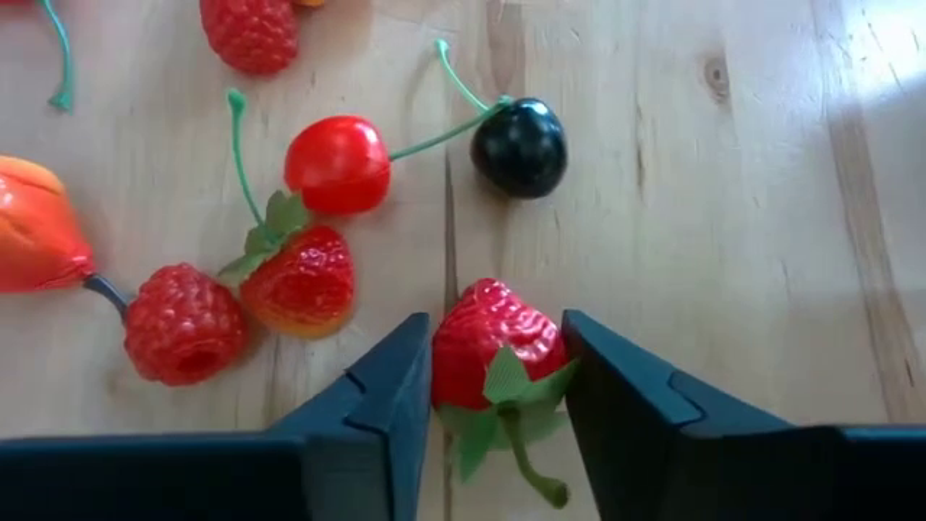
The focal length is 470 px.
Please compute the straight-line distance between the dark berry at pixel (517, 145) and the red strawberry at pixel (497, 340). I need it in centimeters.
Estimated: 4.7 centimeters.
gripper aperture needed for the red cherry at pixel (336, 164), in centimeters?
That'd be about 2.4 centimeters.
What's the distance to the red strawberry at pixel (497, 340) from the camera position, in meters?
Its depth is about 0.098 meters.
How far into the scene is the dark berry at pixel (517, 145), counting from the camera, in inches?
Its depth is about 4.4 inches.
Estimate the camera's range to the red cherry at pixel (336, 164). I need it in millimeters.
It's about 106 millimeters away.
